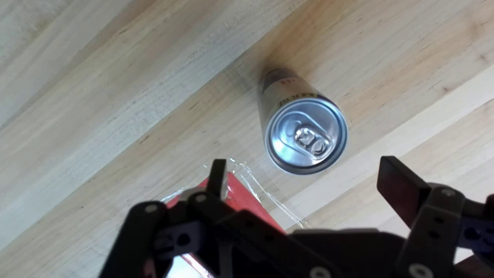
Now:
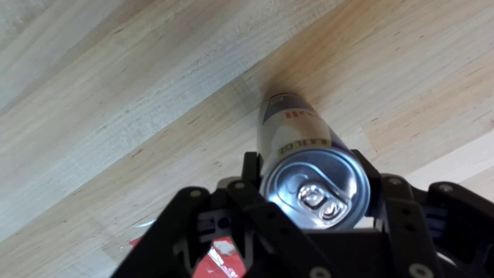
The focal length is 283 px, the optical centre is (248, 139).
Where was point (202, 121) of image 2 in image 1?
[201, 106]
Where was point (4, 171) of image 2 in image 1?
[24, 165]
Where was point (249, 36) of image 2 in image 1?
[237, 29]
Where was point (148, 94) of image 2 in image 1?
[152, 85]
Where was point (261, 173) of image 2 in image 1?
moved
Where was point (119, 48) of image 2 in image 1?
[124, 46]
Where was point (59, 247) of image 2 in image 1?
[77, 232]
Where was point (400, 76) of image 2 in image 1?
[365, 55]
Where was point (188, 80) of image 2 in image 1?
[186, 70]
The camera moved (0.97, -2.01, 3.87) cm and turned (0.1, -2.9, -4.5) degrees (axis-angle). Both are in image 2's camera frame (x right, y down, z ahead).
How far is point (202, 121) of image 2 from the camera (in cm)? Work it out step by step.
Same point in image 1: (201, 106)
Lens distortion: small
With the camera's turn undone = (201, 106) rotated by (-0.1, 2.9, 4.5) degrees = (218, 104)
Shift in y = 104 − 121 = -17 px
Pixels from centre = 104 − 139 = -35 px
Depth = (focal length × move down − pixels from centre × move ahead) ÷ shift = (283 × (-2.01) − (-35) × 3.87) ÷ (-17) = (-568.83 − (-135.45)) ÷ (-17) = -433.38 ÷ (-17) = 25.5 cm
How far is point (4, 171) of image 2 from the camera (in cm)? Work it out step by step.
Same point in image 1: (24, 165)
Lens distortion: small
With the camera's turn undone = (24, 165) rotated by (-0.1, 2.9, 4.5) degrees = (45, 148)
Shift in x = 45 − 4 = 41 px
Pixels from centre = 45 − 248 = -203 px
Depth = (focal length × move right − pixels from centre × move ahead) ÷ shift = (283 × 0.97 − (-203) × 3.87) ÷ 41 = (274.51 − (-785.61)) ÷ 41 = 1060.12 ÷ 41 = 25.9 cm
